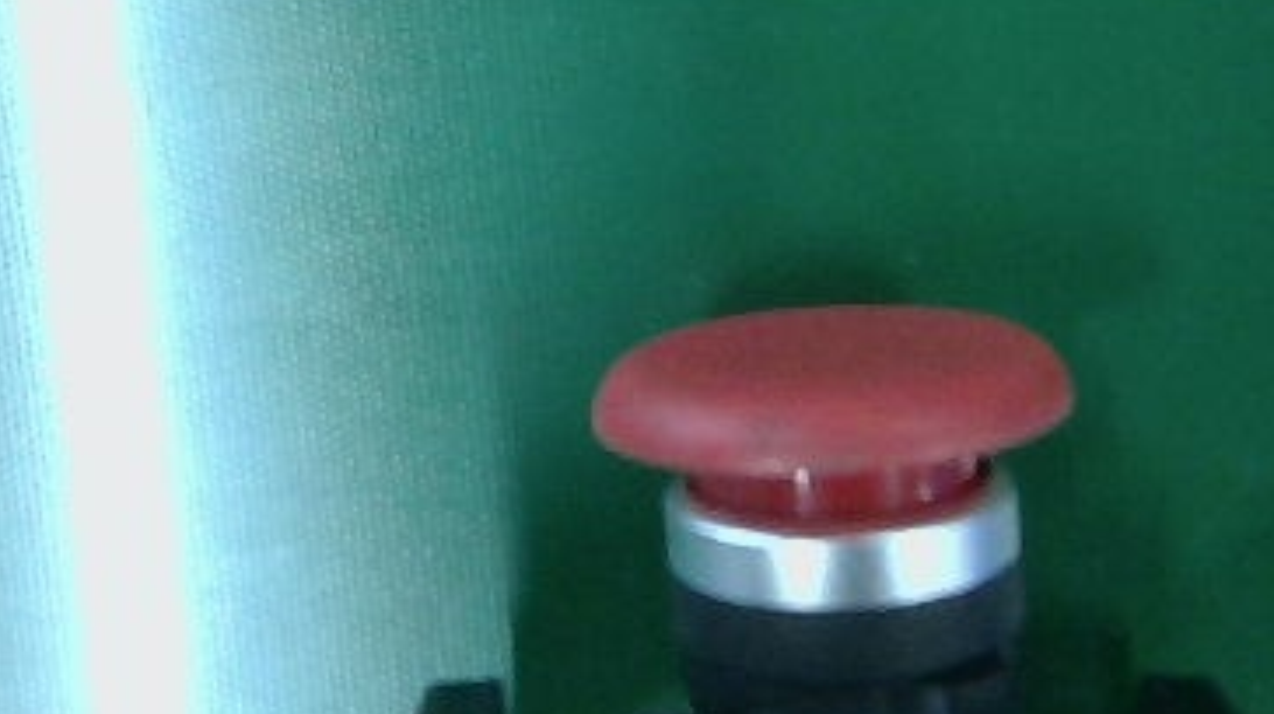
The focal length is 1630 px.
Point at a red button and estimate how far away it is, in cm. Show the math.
Pixel: (855, 411)
Edge pixels: (596, 416), (1065, 416)
Apparent size = 1065 - 596 = 469 px
Actual size ~ 4.0 cm
Distance = focal length * actual size / apparent size = 1630 * 4.0 / 469 = 13.9 cm
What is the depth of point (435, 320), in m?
0.160
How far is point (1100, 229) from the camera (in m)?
0.154
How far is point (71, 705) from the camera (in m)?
0.165
